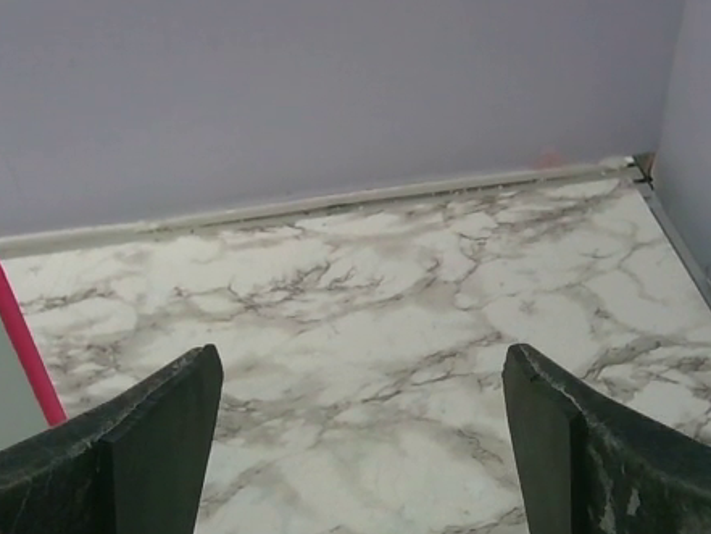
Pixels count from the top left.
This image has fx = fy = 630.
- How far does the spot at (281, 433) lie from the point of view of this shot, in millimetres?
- 474 millimetres.
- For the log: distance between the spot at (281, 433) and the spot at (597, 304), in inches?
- It comes to 11.0 inches.
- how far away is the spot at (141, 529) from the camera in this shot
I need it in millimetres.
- Approximately 103 millimetres.
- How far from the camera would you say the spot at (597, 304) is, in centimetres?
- Estimated at 52.0 centimetres.
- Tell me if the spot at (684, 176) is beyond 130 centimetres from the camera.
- no
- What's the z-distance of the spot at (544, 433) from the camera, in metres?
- Depth: 0.105 metres.
